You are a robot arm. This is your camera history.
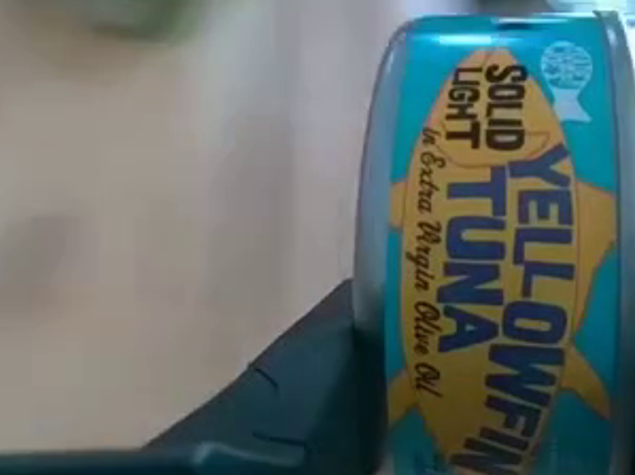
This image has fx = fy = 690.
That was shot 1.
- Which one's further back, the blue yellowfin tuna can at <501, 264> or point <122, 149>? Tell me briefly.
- Point <122, 149>, I'd say.
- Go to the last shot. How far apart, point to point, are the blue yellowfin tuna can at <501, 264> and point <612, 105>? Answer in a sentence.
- I get 2.3 centimeters.
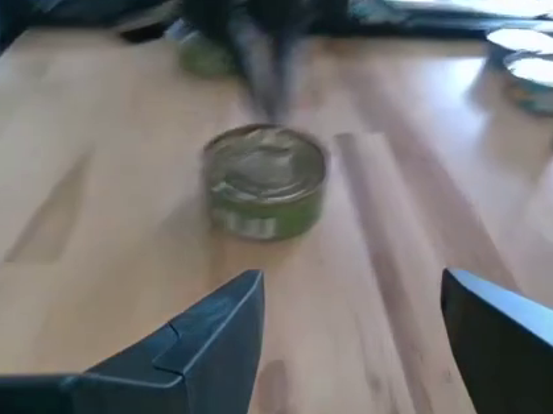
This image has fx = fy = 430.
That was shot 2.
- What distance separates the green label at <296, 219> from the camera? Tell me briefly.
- Estimated at 26.4 centimeters.
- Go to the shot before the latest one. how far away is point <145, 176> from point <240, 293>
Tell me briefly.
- Estimated: 5.2 centimeters.
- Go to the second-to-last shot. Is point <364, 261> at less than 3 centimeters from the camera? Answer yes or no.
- No
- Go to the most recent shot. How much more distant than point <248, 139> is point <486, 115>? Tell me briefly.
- Just about 13.1 centimeters.
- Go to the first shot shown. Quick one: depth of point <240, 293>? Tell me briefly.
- 24.6 centimeters.
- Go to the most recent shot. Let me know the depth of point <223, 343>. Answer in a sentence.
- Its depth is about 7.3 centimeters.
